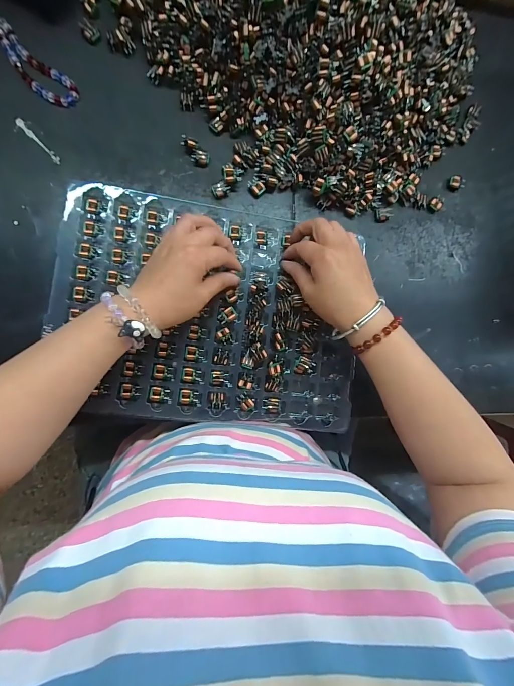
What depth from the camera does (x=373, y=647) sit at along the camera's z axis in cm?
13.2

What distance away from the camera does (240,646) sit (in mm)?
126

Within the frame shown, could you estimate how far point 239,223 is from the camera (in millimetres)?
348

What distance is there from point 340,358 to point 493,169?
350 mm

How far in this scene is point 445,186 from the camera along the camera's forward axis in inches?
15.62

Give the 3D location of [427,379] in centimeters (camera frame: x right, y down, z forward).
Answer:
(15.7, 3.4, 27.6)

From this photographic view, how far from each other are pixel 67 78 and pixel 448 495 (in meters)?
0.57

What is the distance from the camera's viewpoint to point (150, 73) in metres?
0.34

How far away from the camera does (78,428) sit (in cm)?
47.6

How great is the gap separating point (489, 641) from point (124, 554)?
0.18 meters

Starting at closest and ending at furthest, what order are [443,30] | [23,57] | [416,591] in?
[416,591] → [23,57] → [443,30]

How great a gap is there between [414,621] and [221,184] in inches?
15.28

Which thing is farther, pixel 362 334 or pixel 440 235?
pixel 440 235

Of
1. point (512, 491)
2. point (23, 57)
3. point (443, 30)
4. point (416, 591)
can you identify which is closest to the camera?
point (416, 591)

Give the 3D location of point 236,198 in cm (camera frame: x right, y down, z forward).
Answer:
(-2.5, -17.1, 35.3)

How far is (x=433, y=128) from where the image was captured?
374mm

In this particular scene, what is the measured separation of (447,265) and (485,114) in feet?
0.72

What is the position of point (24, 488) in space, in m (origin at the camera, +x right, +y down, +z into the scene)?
(-0.695, 0.434, 0.895)

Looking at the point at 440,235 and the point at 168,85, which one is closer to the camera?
the point at 168,85

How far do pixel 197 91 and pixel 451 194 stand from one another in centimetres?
34.2

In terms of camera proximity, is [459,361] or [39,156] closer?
[39,156]

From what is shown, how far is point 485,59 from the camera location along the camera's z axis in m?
0.41

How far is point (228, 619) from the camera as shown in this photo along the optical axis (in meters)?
0.13
